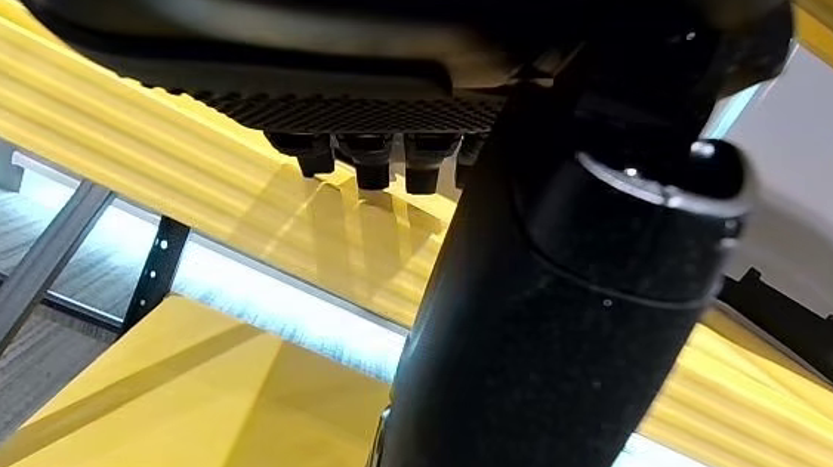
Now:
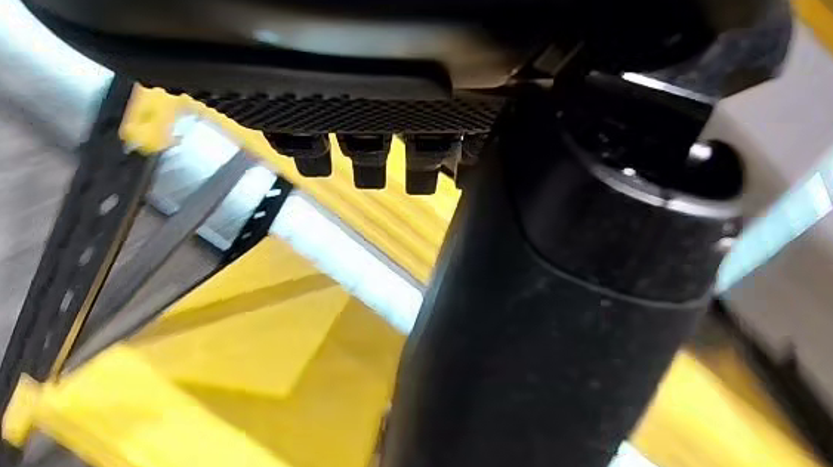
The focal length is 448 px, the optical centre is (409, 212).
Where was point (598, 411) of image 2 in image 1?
on the gripper
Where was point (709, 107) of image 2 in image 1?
on the gripper
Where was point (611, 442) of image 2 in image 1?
on the gripper
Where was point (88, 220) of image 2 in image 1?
out of view
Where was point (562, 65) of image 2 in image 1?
on the gripper
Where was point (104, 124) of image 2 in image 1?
out of view
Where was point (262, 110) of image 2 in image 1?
on the gripper
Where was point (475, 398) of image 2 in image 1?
on the gripper
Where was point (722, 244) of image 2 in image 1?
on the gripper
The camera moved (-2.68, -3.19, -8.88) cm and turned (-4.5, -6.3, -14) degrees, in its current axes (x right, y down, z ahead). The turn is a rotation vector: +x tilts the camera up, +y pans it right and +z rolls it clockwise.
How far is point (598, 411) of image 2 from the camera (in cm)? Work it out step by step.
In image 1: it moves with the camera, so can't triangulate
Estimated depth: about 7.5 cm
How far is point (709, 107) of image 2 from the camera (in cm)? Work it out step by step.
In image 1: it moves with the camera, so can't triangulate
Estimated depth: about 6.2 cm
